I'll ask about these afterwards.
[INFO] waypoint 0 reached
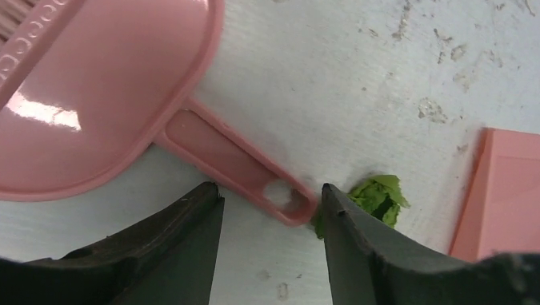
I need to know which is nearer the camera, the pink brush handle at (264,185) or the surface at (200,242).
the surface at (200,242)
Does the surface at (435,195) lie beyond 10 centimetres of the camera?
yes
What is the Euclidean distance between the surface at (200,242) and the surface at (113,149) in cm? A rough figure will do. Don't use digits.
five centimetres
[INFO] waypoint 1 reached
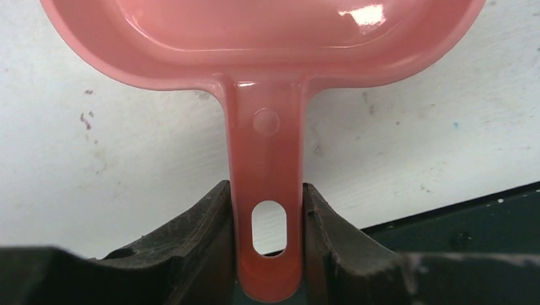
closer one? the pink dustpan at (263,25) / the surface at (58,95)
the pink dustpan at (263,25)
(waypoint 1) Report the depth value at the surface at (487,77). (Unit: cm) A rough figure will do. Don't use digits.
eighteen centimetres
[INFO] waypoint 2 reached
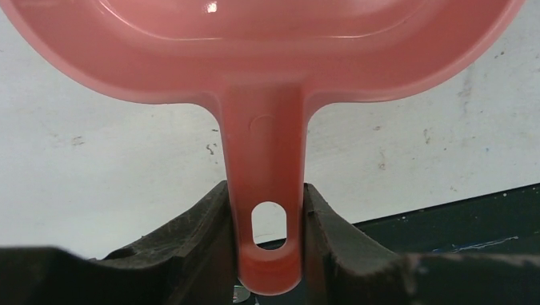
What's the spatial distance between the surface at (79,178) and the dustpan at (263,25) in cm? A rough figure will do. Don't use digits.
nineteen centimetres
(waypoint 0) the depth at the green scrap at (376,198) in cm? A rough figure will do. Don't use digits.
seventeen centimetres
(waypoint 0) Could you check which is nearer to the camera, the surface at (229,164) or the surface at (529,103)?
the surface at (229,164)
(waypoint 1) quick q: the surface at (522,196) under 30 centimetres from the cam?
yes
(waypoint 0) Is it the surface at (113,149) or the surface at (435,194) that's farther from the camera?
the surface at (435,194)
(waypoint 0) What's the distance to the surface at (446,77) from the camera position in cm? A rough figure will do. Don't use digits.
seventeen centimetres
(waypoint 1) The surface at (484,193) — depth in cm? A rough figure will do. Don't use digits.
twenty-one centimetres
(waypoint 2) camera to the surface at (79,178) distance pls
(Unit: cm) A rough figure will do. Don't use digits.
twenty-four centimetres
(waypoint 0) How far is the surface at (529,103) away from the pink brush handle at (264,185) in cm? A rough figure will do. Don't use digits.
seventeen centimetres
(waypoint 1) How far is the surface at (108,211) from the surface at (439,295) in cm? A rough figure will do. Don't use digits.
twenty centimetres
